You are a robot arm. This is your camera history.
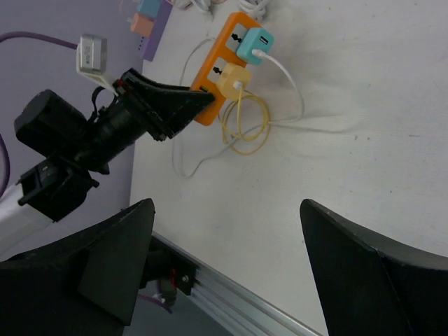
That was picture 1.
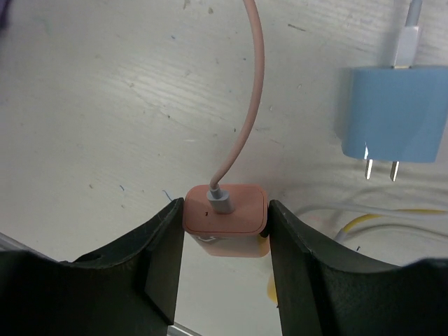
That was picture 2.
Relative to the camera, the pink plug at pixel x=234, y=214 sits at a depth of 133 mm.
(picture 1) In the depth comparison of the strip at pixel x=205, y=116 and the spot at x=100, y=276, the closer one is the spot at x=100, y=276.
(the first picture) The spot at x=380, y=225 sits 320 mm from the camera.
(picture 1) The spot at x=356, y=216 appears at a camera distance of 341 mm.
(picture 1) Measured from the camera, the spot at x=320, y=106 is 380 mm away.
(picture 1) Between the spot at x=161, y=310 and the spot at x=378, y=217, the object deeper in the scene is the spot at x=161, y=310.
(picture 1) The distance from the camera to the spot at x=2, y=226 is 362 mm.
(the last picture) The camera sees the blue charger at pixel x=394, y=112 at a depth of 122 mm.
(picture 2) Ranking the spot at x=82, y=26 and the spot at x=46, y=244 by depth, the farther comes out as the spot at x=46, y=244.
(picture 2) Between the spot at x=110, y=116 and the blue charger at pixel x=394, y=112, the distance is 175 mm.
